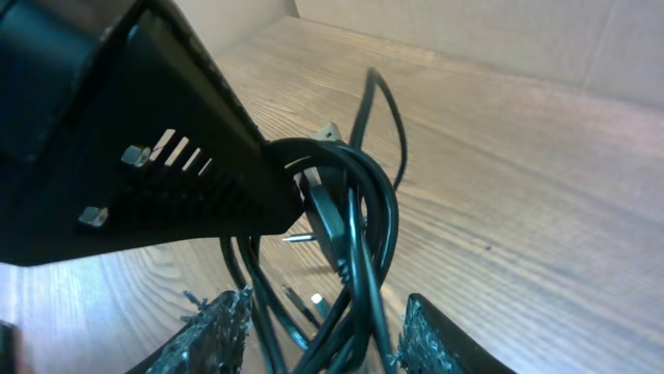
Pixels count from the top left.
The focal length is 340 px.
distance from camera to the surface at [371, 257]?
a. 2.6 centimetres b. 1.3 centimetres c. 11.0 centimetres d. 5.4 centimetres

c

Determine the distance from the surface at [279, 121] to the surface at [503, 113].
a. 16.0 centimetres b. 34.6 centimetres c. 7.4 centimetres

b

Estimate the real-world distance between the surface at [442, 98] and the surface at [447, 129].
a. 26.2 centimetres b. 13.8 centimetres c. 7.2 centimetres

c

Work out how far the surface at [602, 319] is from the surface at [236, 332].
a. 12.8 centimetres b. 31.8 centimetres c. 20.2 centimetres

b

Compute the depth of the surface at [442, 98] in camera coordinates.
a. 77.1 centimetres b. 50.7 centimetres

b

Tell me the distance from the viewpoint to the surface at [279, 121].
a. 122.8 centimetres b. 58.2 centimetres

b

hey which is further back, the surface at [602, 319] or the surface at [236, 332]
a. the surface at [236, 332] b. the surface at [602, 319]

b

